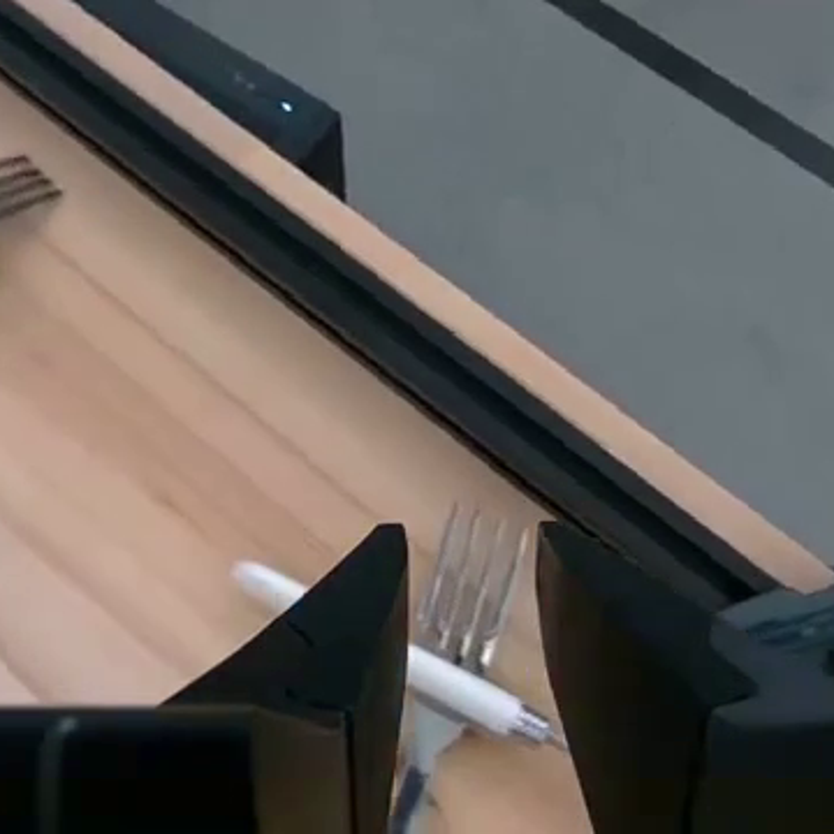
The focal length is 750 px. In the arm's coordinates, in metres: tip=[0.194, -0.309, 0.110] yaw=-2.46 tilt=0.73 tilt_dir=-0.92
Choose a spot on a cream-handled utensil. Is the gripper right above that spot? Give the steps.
Cream-handled utensil: at (473, 686)
Where the gripper would land: (433, 630)
Offset right in the picture ≈ 0.010 m
Offset up in the picture ≈ -0.016 m
Picture right, in the arm's axes = (cos(yaw), sin(yaw)) = (cos(-2.46), sin(-2.46)) = (-0.777, -0.630)
Picture up, in the arm's axes = (-sin(yaw), cos(yaw)) = (0.630, -0.777)
Move = offset right * picture right + offset up * picture up = 0.010 * (-0.777, -0.630) + (-0.016) * (0.630, -0.777) = (-0.018, 0.006) m
Goal = tip + move = (0.194, -0.309) + (-0.018, 0.006) = (0.176, -0.303) m
Distance to move = sqrt((-0.018)^2 + 0.006^2) = 0.019 m
Lined up (within 0.02 m)? 0.019 < 0.02, so yes
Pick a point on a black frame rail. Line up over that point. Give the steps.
Black frame rail: at (439, 348)
Where the gripper would land: (433, 630)
Offset right in the picture ≈ 0.001 m
Offset up in the picture ≈ 0.081 m
Picture right, in the arm's axes = (cos(yaw), sin(yaw)) = (cos(-2.46), sin(-2.46)) = (-0.777, -0.630)
Picture up, in the arm's axes = (-sin(yaw), cos(yaw)) = (0.630, -0.777)
Move = offset right * picture right + offset up * picture up = 0.001 * (-0.777, -0.630) + 0.081 * (0.630, -0.777) = (0.050, -0.064) m
Goal = tip + move = (0.194, -0.309) + (0.050, -0.064) = (0.244, -0.373) m
Distance to move = sqrt(0.050^2 + (-0.064)^2) = 0.081 m
Already lined up (within 0.02 m)? 0.081 >= 0.02, so no
